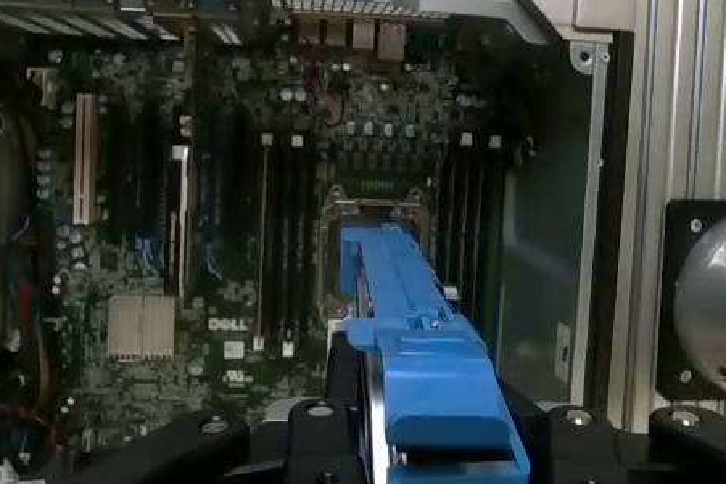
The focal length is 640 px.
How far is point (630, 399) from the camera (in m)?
0.50
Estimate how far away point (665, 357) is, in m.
0.49
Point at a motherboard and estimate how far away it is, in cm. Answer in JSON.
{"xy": [211, 158], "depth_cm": 43.2}
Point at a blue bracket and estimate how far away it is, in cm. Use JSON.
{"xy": [443, 397], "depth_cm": 11.2}
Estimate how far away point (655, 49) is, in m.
0.48
